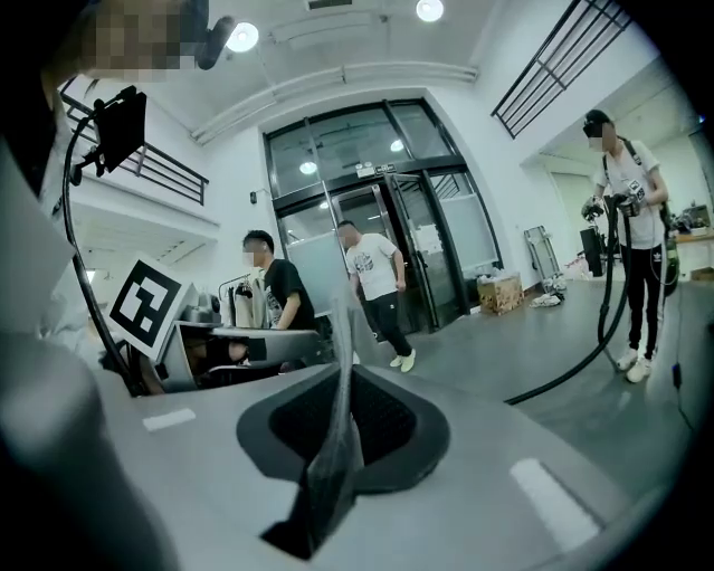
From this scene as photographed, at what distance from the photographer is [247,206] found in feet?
7.443

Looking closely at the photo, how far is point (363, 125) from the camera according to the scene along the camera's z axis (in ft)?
8.401

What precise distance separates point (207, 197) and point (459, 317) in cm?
491.8

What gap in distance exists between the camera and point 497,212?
7.155 feet

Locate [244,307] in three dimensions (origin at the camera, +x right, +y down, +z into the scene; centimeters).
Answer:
(-141.5, 28.6, 188.5)

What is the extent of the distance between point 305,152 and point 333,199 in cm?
124.9

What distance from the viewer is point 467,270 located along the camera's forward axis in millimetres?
2525

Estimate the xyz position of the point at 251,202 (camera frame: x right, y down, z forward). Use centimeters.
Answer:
(-165.2, -130.4, 224.9)

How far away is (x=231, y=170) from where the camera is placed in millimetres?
2257

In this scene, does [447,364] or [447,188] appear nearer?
[447,364]

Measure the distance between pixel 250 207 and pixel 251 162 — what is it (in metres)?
0.907

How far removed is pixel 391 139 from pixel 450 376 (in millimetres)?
3783

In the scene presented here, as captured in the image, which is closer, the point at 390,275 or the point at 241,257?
the point at 390,275

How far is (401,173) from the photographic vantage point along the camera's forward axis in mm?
2426

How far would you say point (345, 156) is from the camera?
2598 mm

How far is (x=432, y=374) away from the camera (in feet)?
4.637

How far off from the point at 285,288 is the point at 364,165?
96.60 inches

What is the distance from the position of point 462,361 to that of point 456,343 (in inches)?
15.23

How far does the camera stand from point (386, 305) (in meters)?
1.649

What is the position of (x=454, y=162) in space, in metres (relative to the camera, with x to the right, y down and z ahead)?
(1.725, -2.154, 2.355)
